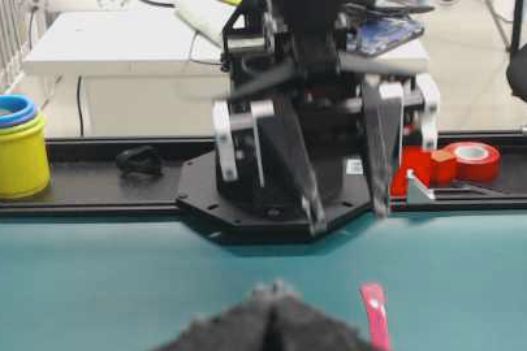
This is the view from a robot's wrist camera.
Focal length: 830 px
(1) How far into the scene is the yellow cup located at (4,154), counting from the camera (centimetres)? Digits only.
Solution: 81.7
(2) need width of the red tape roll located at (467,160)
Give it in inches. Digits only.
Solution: 1.8
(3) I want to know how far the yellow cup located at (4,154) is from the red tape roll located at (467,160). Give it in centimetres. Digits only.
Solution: 47.1
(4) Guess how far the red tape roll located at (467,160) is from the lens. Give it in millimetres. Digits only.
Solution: 865
